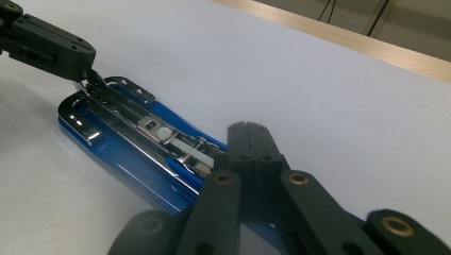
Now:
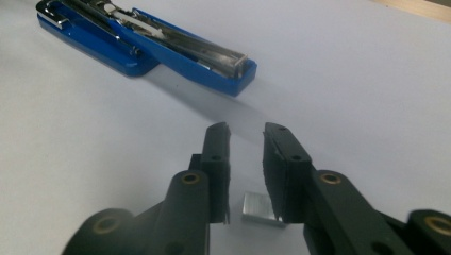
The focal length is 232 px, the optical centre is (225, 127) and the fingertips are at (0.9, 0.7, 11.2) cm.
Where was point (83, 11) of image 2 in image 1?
[125, 130]
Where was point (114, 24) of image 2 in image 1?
[174, 165]
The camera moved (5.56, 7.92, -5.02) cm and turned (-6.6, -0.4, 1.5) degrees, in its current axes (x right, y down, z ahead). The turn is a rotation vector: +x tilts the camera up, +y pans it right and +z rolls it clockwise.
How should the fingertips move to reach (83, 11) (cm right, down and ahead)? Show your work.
Same point in image 1: (125, 130)
Lens distortion: small
With the camera's turn undone = (125, 130) rotated by (6.6, 0.4, -1.5) degrees = (126, 106)
Disparity in y = 106 - 11 = 95 px
Pixels from centre = 106 - 127 = -21 px
Depth = (focal length · move down - pixels from centre · move ahead) / disparity = (232 · 7.92 - (-21) · (-5.02)) / 95 = (1837.44 - 105.42) / 95 = 1732.02 / 95 = 18.2 cm
Right of the camera ≈ -11.2 cm
Down from the camera ≈ -9.2 cm
Offset = (right, down, depth) - fingertips = (-11.2, -9.2, 18.2) - (0.9, 0.7, 11.2) = (-12.1, -9.9, 7.0) cm
Between the fingers? no
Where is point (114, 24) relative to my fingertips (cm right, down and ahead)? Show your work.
Same point in image 1: (174, 165)
Lens distortion: small
With the camera's turn undone = (174, 165) rotated by (6.6, 0.4, -1.5) degrees = (177, 139)
Disparity in y = 139 - 24 = 115 px
Pixels from centre = 139 - 127 = 12 px
Depth = (focal length · move down - pixels from centre · move ahead) / disparity = (232 · 7.92 - 12 · (-5.02)) / 115 = (1837.44 - (-60.24)) / 115 = 1897.68 / 115 = 16.5 cm
Right of the camera = (x - centre x) · depth / focal length = (114 - 225) · 16.5 / 232 = -7.9 cm
Down from the camera = (y - centre y) · depth / focal length = (24 - 127) · 16.5 / 232 = -7.3 cm
Offset = (right, down, depth) - fingertips = (-7.9, -7.3, 16.5) - (0.9, 0.7, 11.2) = (-8.8, -8.0, 5.3) cm
Between the fingers? no
